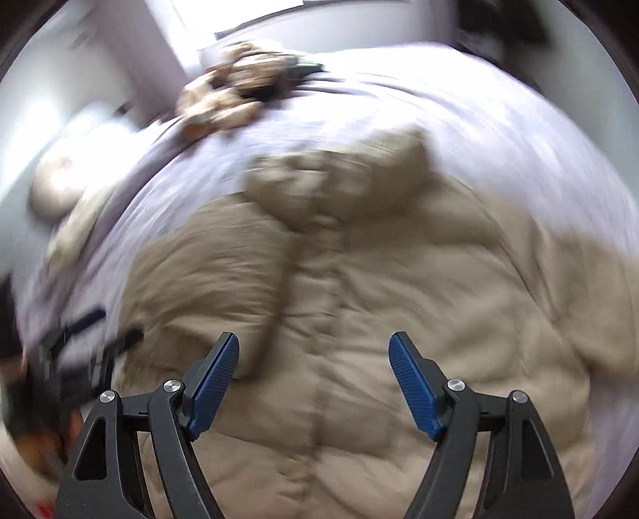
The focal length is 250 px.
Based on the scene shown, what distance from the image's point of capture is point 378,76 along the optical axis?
1.775 ft

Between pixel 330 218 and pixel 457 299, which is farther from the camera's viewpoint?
pixel 330 218

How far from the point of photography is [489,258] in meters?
0.185

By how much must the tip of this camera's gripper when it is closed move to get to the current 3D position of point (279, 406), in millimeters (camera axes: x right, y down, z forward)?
(-27, 67, 41)

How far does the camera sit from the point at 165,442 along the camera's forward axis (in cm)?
4.7

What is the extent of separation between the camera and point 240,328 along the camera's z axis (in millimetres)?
201

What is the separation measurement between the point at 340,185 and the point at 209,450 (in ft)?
0.926

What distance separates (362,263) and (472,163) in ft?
0.800

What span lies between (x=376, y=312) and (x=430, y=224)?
4.06 inches

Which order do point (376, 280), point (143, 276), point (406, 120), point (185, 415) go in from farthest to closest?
point (406, 120) > point (143, 276) > point (376, 280) > point (185, 415)

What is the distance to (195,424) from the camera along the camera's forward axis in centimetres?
6.1

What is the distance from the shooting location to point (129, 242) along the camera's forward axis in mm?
457

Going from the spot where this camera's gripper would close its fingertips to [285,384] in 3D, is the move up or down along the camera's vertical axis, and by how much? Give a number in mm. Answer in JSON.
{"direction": "down", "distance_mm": 54}

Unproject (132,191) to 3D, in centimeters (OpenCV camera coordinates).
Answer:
(-53.0, -23.8, 55.6)

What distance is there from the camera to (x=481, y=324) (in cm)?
16.1

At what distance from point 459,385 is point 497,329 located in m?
0.127

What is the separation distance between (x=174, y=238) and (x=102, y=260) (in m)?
0.416

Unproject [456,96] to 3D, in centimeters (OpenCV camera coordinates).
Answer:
(34.8, -42.9, 40.6)

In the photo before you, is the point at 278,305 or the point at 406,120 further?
the point at 406,120

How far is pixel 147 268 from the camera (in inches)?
10.85

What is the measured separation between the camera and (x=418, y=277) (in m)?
0.208

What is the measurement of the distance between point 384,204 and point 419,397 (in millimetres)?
202

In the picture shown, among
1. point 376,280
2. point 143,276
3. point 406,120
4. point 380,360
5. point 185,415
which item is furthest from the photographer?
point 406,120

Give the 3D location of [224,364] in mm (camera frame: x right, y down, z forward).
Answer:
(-38, 39, 95)

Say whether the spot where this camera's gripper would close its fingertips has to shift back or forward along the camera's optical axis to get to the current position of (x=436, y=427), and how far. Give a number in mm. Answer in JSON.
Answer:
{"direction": "back", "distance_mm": 71}

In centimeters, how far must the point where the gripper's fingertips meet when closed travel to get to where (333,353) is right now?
7.4

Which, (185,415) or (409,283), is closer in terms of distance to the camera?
(185,415)
